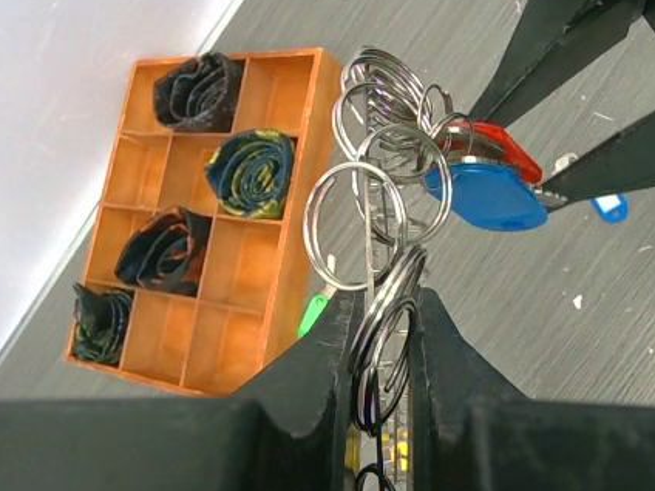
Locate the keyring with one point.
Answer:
[382,148]

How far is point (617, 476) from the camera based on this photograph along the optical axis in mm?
31

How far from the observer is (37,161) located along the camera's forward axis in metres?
0.722

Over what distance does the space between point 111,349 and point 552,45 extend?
0.583 m

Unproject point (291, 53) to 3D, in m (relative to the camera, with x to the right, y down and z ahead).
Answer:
(-0.035, -0.191, 0.603)

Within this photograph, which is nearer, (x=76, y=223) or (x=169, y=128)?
(x=169, y=128)

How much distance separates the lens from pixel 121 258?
0.624 m

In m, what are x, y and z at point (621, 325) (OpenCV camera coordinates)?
(0.224, 0.061, 0.442)

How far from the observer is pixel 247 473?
42 mm

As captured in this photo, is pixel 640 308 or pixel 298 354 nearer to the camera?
pixel 298 354

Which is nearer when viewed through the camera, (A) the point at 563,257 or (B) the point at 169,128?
(A) the point at 563,257

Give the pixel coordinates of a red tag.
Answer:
(519, 156)

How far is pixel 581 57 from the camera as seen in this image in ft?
0.604

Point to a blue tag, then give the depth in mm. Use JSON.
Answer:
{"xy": [490, 198], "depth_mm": 146}

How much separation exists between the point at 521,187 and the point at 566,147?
38.3cm

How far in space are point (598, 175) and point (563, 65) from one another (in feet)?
0.129

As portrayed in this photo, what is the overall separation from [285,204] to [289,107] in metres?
0.129

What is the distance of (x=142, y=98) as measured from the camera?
721 mm

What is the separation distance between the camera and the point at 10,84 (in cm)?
65.1

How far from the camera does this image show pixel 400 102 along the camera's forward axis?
138 millimetres
